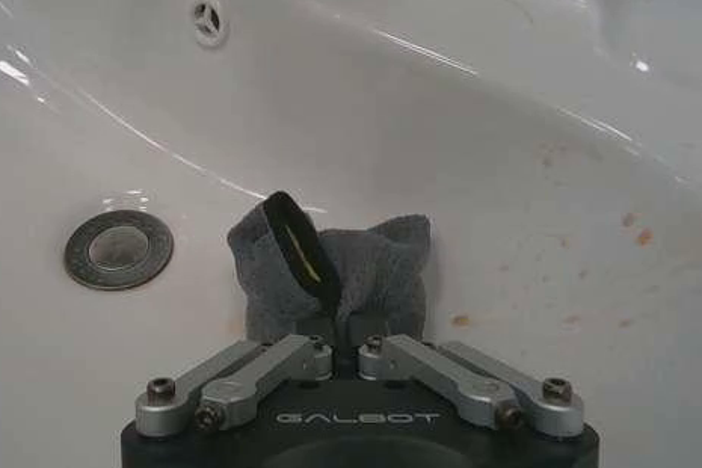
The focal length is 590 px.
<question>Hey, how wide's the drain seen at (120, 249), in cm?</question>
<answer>6.1</answer>
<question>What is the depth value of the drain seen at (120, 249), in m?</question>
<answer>0.333</answer>
